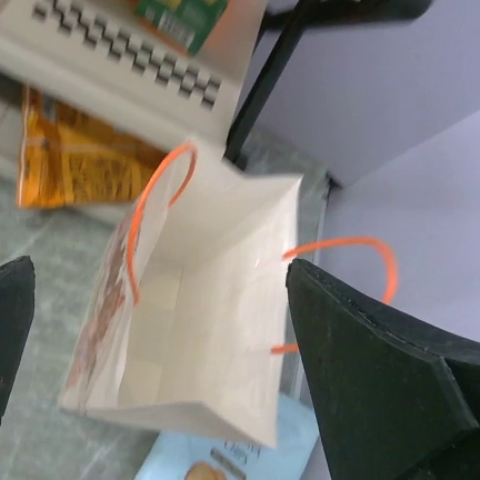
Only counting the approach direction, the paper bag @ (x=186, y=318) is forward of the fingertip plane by 6.1in.
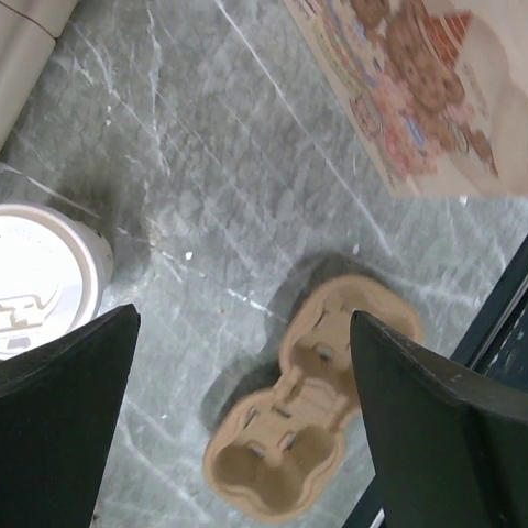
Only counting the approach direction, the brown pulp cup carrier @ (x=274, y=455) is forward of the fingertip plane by 1.3in.
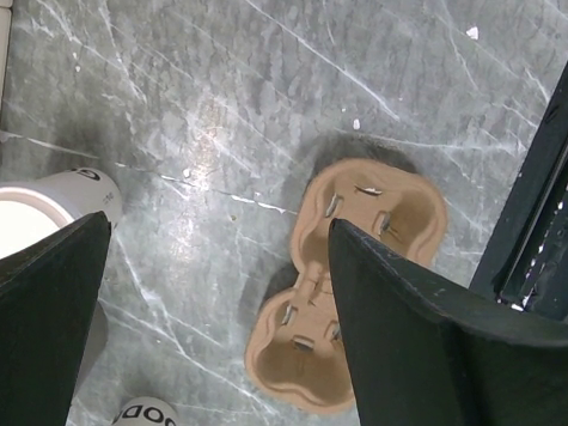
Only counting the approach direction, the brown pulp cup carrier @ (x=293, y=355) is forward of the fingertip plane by 2.1in.
